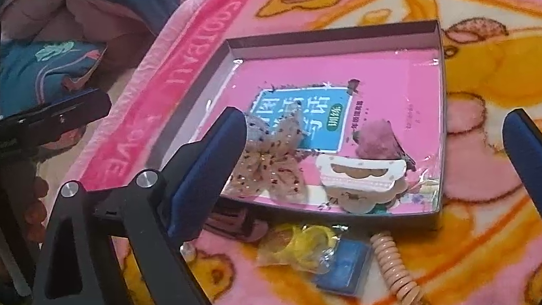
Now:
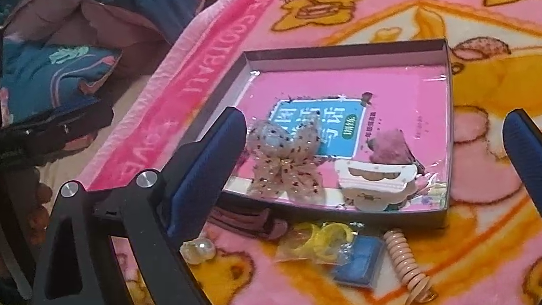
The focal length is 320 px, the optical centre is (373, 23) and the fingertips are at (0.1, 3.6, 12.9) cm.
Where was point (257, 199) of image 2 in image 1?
[235, 199]
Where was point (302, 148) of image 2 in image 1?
[282, 142]
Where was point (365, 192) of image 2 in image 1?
[349, 191]
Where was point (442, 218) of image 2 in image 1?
[434, 219]
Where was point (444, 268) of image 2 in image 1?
[438, 275]
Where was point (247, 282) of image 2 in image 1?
[227, 287]
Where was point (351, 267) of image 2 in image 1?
[334, 275]
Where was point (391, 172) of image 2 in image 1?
[377, 168]
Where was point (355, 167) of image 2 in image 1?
[339, 162]
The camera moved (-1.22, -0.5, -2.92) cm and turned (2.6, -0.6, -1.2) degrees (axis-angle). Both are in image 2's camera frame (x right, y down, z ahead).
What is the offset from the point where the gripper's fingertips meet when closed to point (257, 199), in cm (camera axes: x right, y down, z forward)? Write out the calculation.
Match in image 1: (235, 199)
Lens distortion: too large to triangulate
Estimated depth: about 24.1 cm
Right of the camera: about -10.4 cm
Down from the camera: about 15.8 cm
Offset = (right, down, depth) - fingertips = (-10.4, 15.8, 24.1) - (0.1, 3.6, 12.9) = (-10.5, 12.2, 11.2) cm
If I closed now, would that point be between the fingertips? no
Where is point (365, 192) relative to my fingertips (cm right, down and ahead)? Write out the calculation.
Match in image 1: (349, 191)
Lens distortion: too large to triangulate
Estimated depth: about 24.7 cm
Right of the camera: about -0.7 cm
Down from the camera: about 14.5 cm
Offset = (right, down, depth) - fingertips = (-0.7, 14.5, 24.7) - (0.1, 3.6, 12.9) = (-0.8, 10.9, 11.8) cm
If I closed now, would that point be between the fingertips? no
